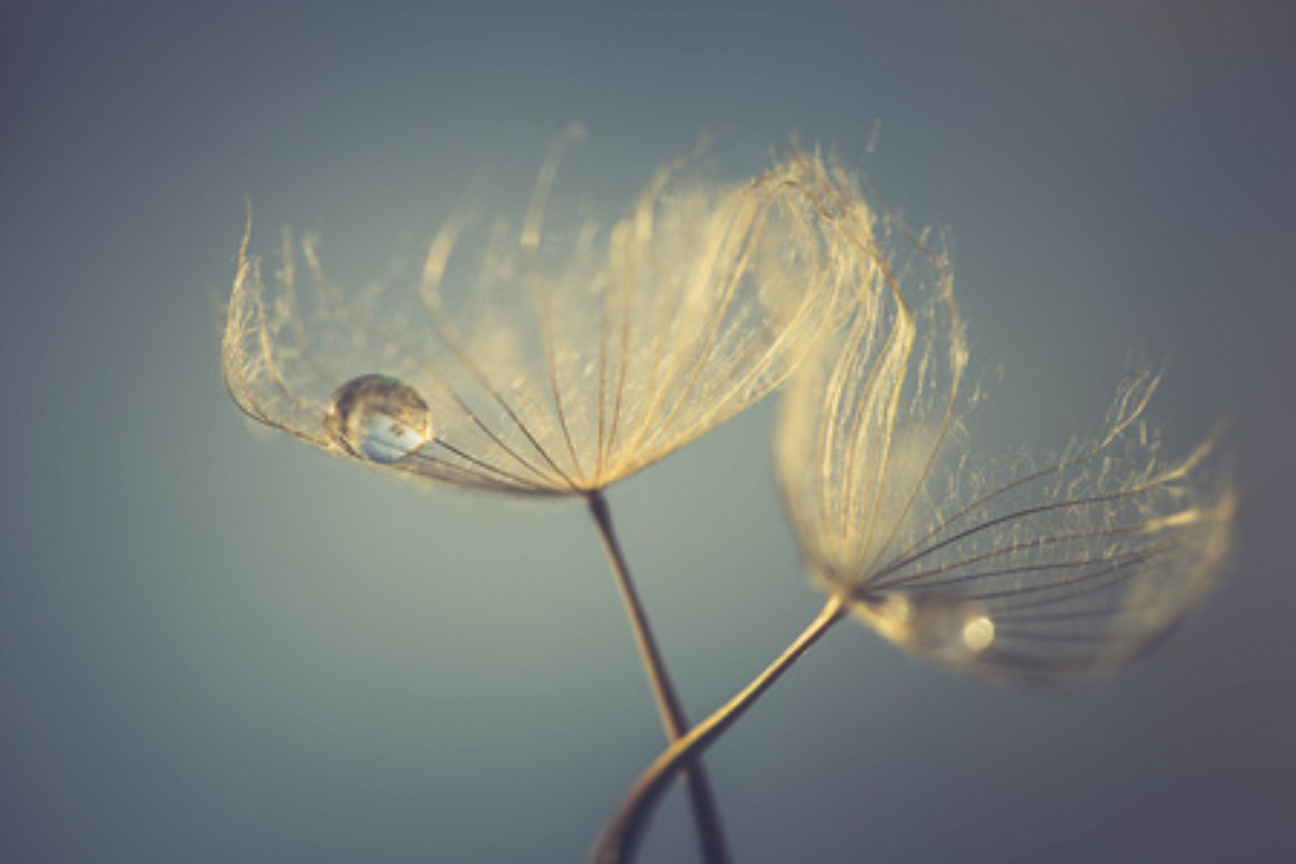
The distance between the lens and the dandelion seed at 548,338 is 3.1 centimetres.
